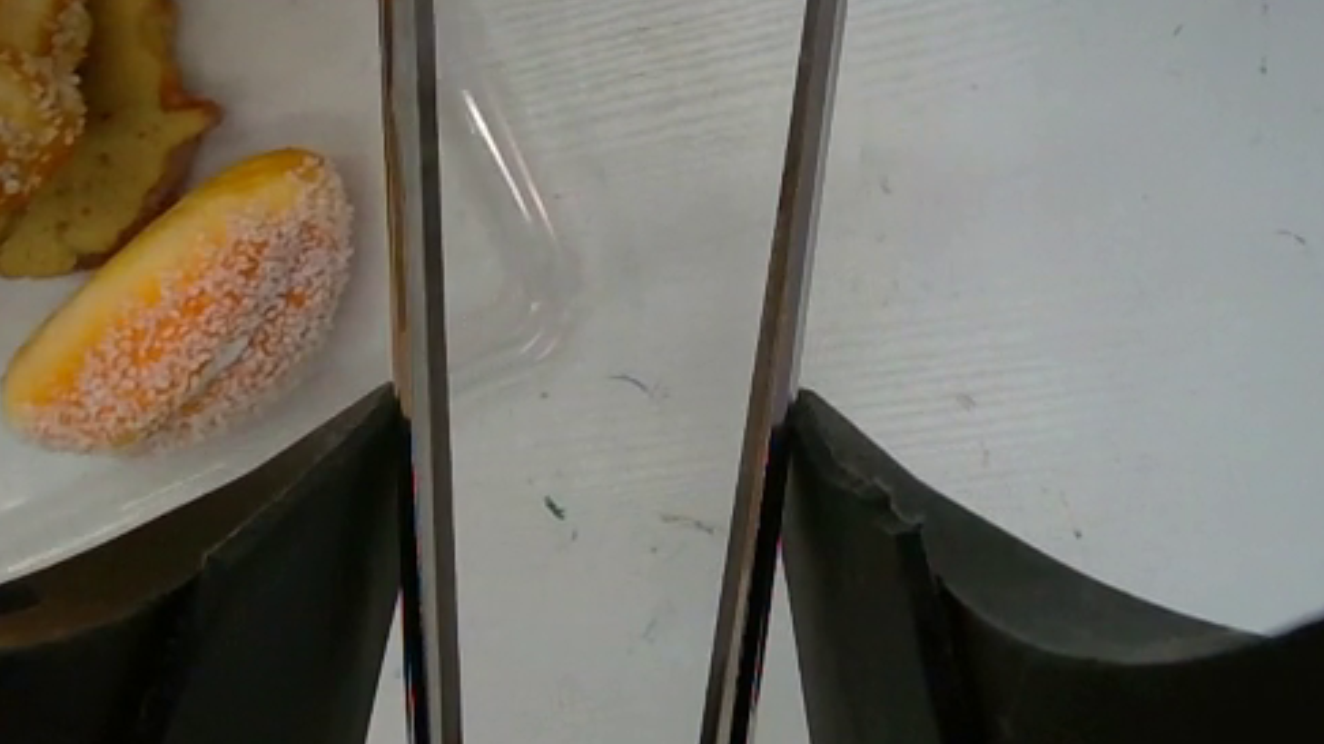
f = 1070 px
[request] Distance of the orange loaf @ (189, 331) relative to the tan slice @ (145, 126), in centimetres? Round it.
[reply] Approx. 7 cm.
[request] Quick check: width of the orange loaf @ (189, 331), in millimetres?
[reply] Approx. 52 mm.
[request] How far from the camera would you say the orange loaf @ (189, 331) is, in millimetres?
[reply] Approx. 257 mm.
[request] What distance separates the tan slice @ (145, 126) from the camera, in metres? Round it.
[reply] Approx. 0.29 m.
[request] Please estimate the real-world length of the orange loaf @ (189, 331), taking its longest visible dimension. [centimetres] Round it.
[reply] Approx. 10 cm.
